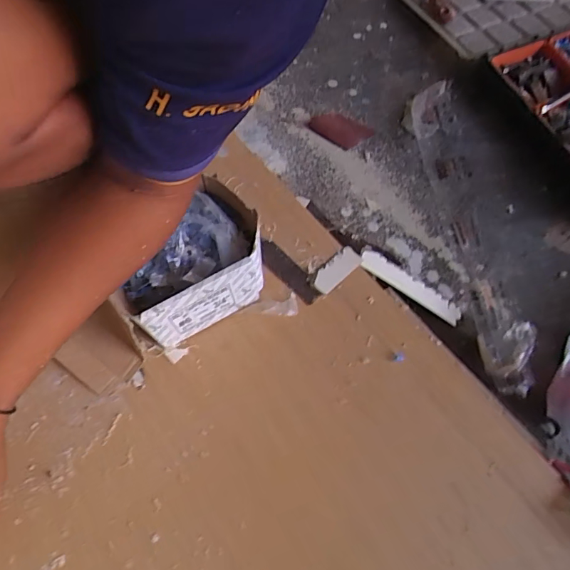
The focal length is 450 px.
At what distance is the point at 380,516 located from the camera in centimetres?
42.2

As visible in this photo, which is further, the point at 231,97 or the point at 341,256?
the point at 341,256

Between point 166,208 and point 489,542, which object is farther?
point 489,542

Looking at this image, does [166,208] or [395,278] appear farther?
[395,278]

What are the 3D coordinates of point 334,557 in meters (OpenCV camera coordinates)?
(0.045, 0.249, 0.407)

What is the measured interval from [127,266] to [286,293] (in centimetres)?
19.8

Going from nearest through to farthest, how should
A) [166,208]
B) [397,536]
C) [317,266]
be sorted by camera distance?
[166,208] → [397,536] → [317,266]

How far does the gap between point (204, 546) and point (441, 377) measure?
287 mm

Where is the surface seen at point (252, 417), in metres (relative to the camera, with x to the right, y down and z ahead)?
(-0.033, 0.134, 0.449)

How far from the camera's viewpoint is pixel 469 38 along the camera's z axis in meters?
0.75

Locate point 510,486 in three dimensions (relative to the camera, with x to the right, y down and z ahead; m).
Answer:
(0.219, 0.196, 0.433)

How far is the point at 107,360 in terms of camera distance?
46.9cm

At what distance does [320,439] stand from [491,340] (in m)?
0.26

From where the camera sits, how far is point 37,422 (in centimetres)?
44.5

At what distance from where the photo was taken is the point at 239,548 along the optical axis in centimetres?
40.3

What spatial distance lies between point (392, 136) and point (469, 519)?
52.7 cm

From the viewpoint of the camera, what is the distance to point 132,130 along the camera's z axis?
0.27 m

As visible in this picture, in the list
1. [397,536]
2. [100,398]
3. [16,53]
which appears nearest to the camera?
[16,53]

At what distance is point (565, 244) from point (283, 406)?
0.48 m

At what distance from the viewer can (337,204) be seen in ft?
2.10

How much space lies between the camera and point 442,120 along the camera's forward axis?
699mm

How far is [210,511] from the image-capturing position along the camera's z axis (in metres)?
0.41

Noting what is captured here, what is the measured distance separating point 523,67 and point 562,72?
76 mm
